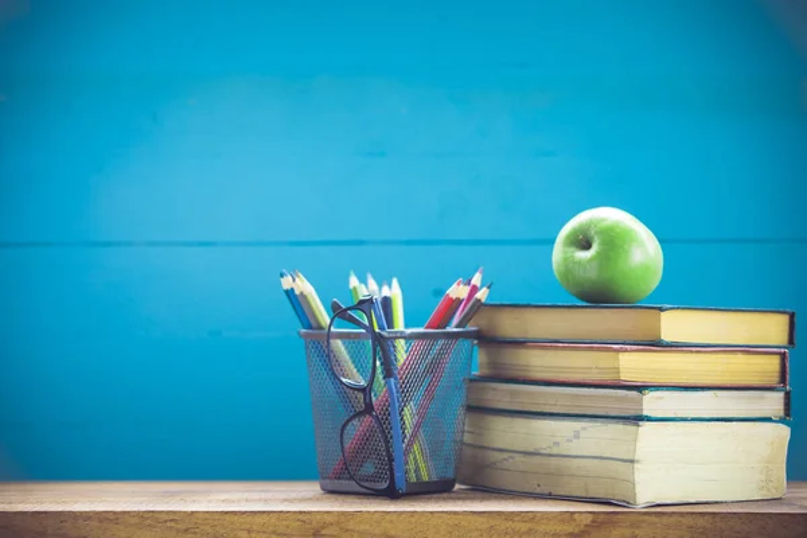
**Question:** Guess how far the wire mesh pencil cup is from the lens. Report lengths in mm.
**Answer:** 996 millimeters

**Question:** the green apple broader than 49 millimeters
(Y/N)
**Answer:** Y

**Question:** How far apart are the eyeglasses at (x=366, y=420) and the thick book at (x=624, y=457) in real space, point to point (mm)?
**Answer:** 166 millimeters

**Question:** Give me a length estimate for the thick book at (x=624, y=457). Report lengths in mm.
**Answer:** 207 millimeters

